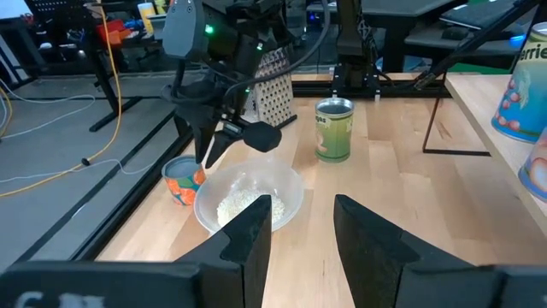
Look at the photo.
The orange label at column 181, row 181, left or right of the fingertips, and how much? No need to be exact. 16cm left, approximately.
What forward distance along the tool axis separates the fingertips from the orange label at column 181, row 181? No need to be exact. It's 30cm.
